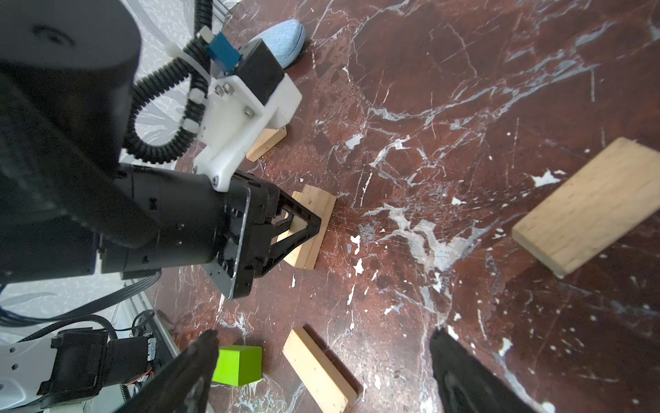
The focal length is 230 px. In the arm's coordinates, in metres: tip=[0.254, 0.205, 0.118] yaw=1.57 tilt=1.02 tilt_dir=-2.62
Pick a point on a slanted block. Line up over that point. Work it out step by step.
Slanted block: at (237, 372)
Spot straight below the gripper: (411, 322)
Error right in the picture ≈ -0.173 m
Error up in the picture ≈ -0.046 m
Picture right, in the arm's axes = (cos(yaw), sin(yaw)) = (cos(1.57), sin(1.57)) = (0.001, 1.000)
Picture up, in the arm's axes = (-sin(yaw), cos(yaw)) = (-1.000, 0.001)
Move = error right × picture right + error up × picture up = -0.173 × (0.001, 1.000) + (-0.046) × (-1.000, 0.001) = (0.046, -0.173) m
Target = tip + move = (0.254, 0.205) + (0.046, -0.173) = (0.300, 0.032) m
Length of the move = √(0.046² + (-0.173)²) = 0.179 m
Lined up before the move (within 0.02 m)? 0.179 ≥ 0.02, so no
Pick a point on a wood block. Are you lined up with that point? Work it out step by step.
Wood block: at (331, 390)
Spot straight below the gripper: (411, 322)
Error right in the picture ≈ -0.066 m
Error up in the picture ≈ -0.048 m
Picture right, in the arm's axes = (cos(yaw), sin(yaw)) = (cos(1.57), sin(1.57)) = (0.001, 1.000)
Picture up, in the arm's axes = (-sin(yaw), cos(yaw)) = (-1.000, 0.001)
Move = error right × picture right + error up × picture up = -0.066 × (0.001, 1.000) + (-0.048) × (-1.000, 0.001) = (0.048, -0.066) m
Target = tip + move = (0.254, 0.205) + (0.048, -0.066) = (0.302, 0.139) m
Length of the move = √(0.048² + (-0.066)²) = 0.082 m
Lined up (within 0.02 m)? 0.082 ≥ 0.02, so no
